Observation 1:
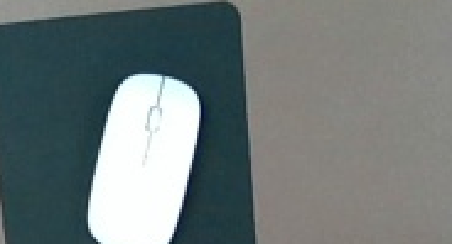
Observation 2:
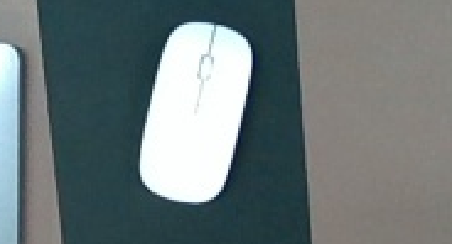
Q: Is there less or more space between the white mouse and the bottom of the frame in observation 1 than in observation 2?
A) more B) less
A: B) less
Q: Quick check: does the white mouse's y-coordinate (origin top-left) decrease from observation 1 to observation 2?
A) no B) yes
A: B) yes
